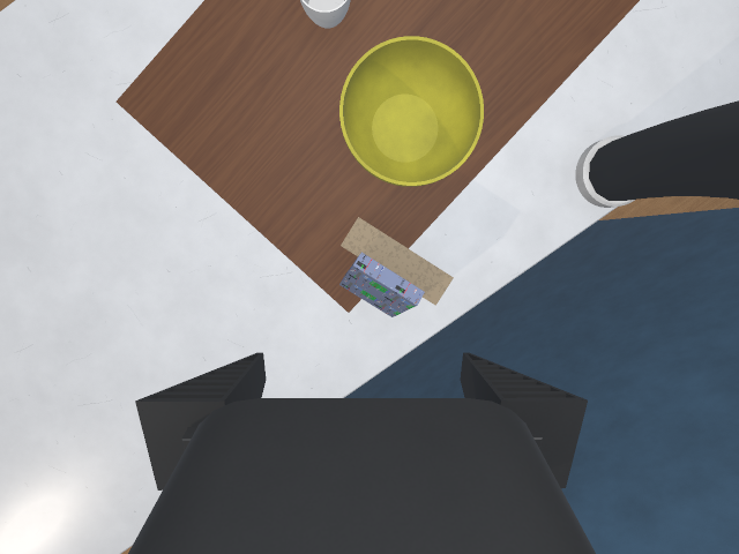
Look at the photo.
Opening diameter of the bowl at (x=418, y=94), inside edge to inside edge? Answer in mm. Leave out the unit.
156
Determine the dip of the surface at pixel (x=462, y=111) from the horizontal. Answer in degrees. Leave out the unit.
59
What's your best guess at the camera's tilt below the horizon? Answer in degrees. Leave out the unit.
85
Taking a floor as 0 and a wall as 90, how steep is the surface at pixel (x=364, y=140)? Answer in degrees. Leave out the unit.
44
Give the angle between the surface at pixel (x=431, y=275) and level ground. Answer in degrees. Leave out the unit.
0
